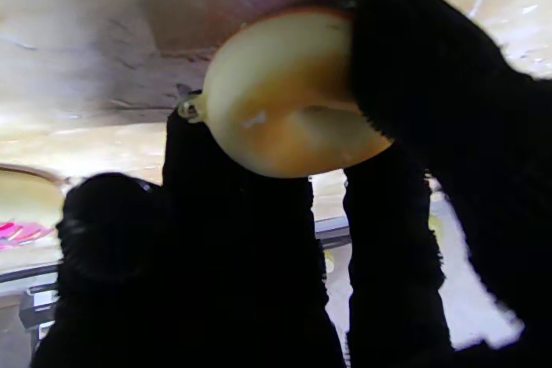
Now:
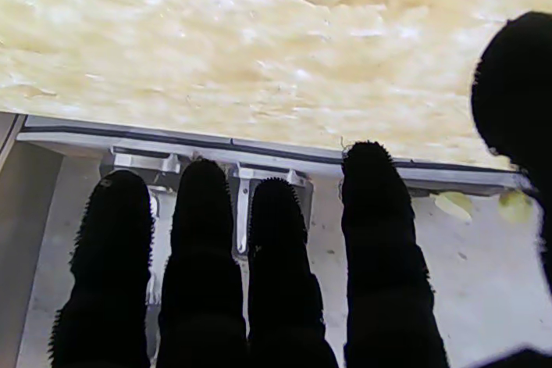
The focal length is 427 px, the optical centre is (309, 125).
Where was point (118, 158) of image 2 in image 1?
[36, 298]
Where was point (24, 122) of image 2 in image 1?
out of view
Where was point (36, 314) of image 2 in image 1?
out of view
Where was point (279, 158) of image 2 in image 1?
hidden
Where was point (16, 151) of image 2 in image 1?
out of view
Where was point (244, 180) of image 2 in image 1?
hidden
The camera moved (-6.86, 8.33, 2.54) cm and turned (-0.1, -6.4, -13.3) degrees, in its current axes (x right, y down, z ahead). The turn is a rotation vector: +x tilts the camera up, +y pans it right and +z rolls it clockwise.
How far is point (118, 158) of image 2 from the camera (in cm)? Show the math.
Match in image 1: (36, 298)
Lens distortion: small
With the camera's turn undone = (36, 298) rotated by (0.1, 6.4, 13.3) degrees = (69, 228)
Shift in y = 228 - 158 = 70 px
Pixels from centre = 228 - 125 = 103 px
Depth = (focal length · move down - pixels from centre · move ahead) / shift = (427 · 8.33 - 103 · 2.54) / 70 = (3556.91 - 261.62) / 70 = 3295.29 / 70 = 47.1 cm
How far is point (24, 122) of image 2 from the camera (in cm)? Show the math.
Match in image 1: out of view, so can't triangulate
Depth by eye ≈ 44.7 cm
